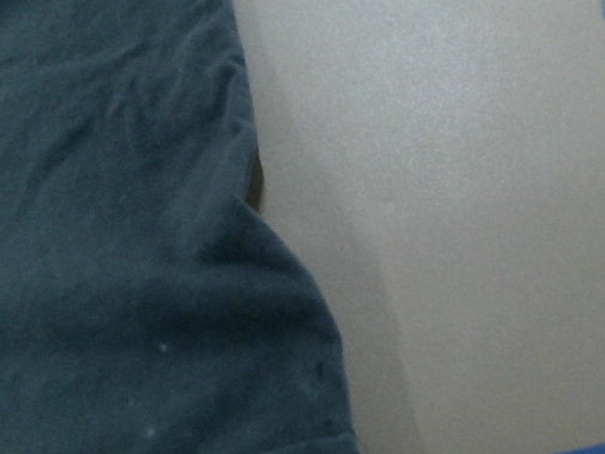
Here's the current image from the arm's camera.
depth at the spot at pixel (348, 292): 0.18 meters
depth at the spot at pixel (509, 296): 0.17 meters
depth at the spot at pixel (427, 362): 0.17 meters
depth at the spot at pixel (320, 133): 0.21 meters
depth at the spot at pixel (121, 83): 0.23 meters
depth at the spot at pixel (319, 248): 0.19 meters
